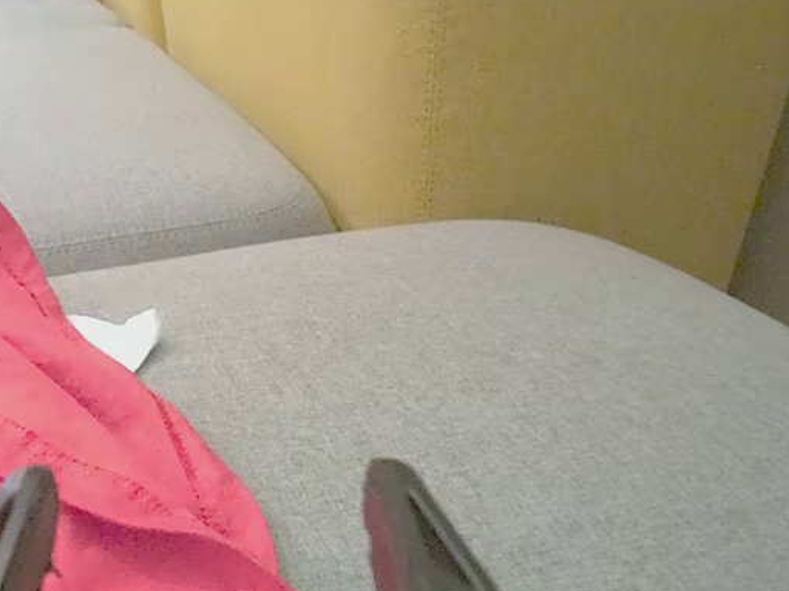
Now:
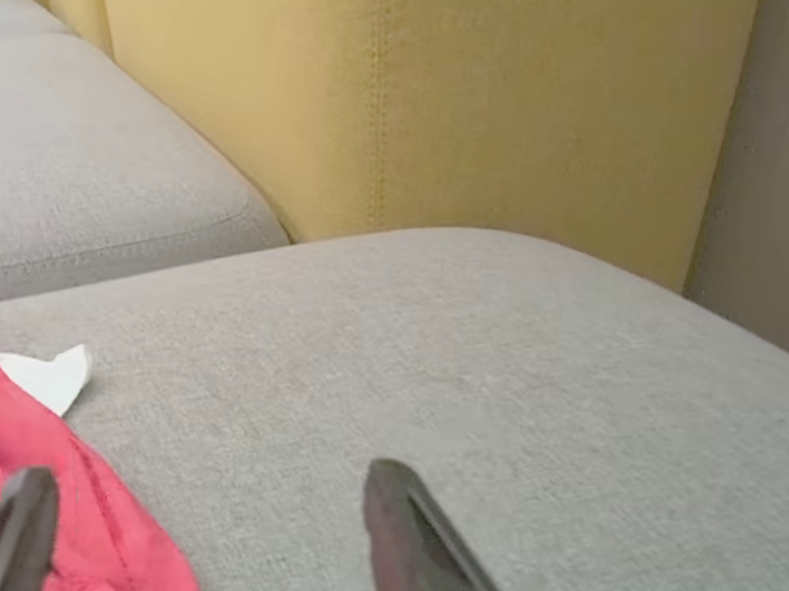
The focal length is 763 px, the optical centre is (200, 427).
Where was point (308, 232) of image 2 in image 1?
[356, 221]
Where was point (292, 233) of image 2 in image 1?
[340, 222]
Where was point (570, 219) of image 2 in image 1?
[616, 219]
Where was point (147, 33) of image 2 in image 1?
[203, 27]
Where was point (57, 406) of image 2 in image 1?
[130, 363]
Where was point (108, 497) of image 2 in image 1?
[182, 440]
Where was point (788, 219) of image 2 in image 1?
out of view
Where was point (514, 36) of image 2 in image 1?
[570, 37]
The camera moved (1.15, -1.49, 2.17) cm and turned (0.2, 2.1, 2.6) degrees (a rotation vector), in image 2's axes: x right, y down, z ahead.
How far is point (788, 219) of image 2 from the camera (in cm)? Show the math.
Match in image 1: out of view, so can't triangulate
Depth by eye ≈ 52.8 cm
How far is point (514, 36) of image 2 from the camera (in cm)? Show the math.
Match in image 1: (570, 37)
Lens distortion: small
With the camera's turn undone = (570, 37) rotated by (-0.2, -2.1, -2.6) degrees = (518, 31)
Parallax in y = 31 - 36 = -5 px, too small to triangulate
Depth by eye ≈ 46.7 cm
